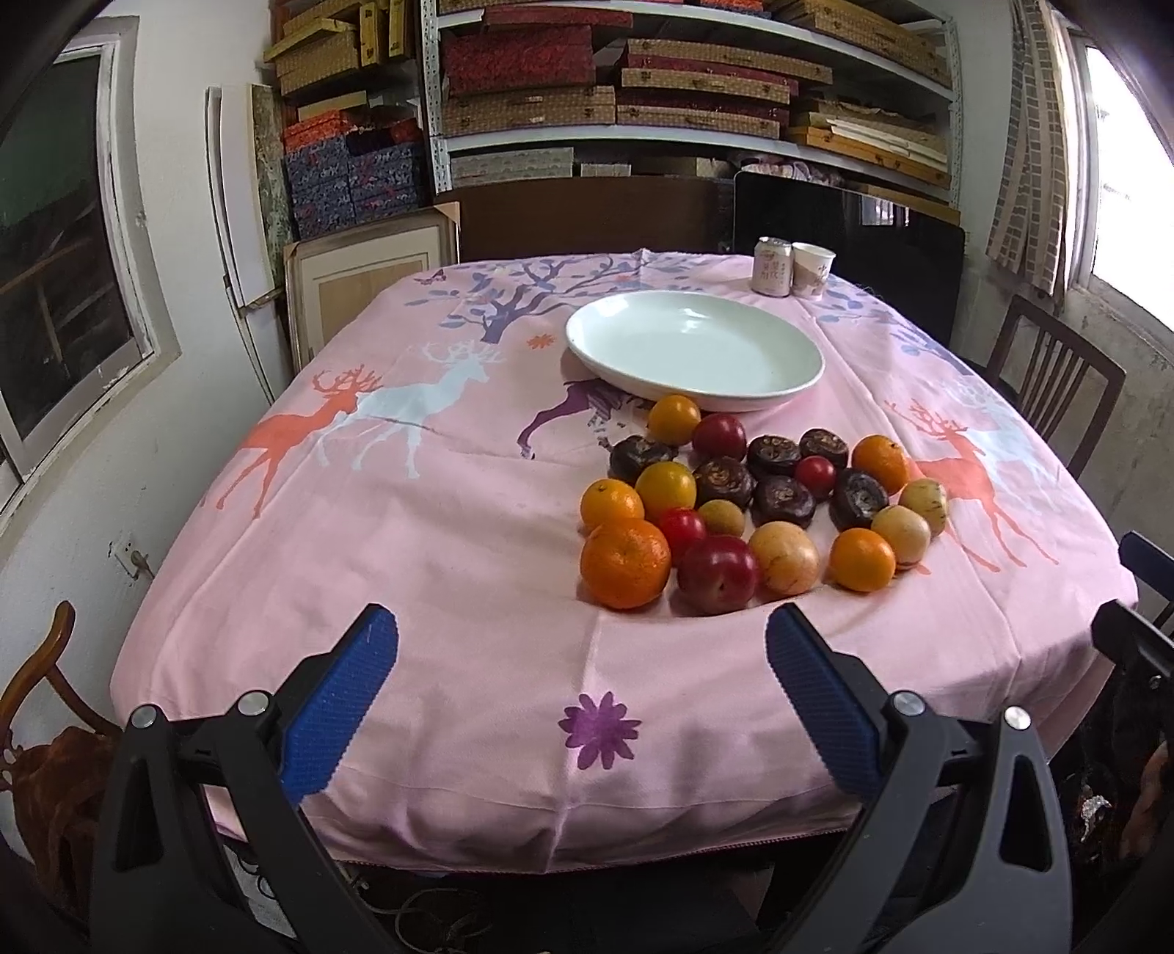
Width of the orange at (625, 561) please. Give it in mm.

Roughly 44 millimetres

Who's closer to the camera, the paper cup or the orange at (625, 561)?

The orange

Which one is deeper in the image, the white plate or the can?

The can

